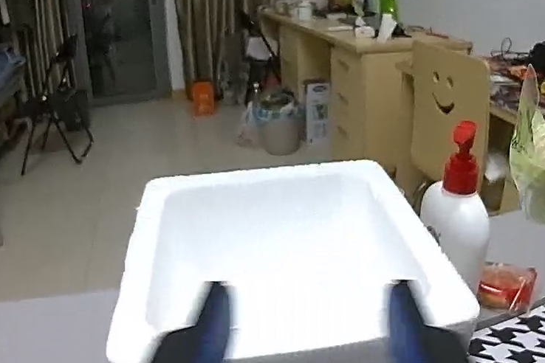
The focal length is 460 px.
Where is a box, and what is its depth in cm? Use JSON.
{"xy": [314, 88], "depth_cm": 257.8}
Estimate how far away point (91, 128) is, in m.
3.138
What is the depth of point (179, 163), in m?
2.552
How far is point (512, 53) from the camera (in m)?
1.514
